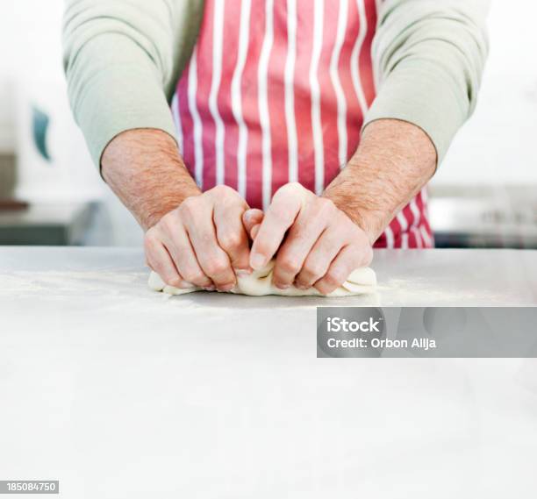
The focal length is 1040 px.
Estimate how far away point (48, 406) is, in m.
0.72
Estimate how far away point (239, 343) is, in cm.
83.5
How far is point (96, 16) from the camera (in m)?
1.24
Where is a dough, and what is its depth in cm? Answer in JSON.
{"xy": [265, 285], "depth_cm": 95.4}
